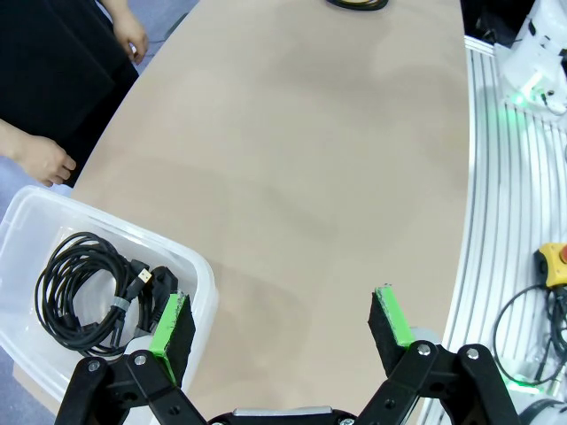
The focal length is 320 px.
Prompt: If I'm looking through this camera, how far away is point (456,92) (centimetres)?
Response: 46.6 cm

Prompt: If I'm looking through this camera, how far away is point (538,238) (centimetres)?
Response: 50.7 cm

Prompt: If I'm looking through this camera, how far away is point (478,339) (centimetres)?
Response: 46.0 cm

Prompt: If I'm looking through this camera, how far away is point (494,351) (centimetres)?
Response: 44.3 cm

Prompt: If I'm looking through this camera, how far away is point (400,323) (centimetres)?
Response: 10.9 cm

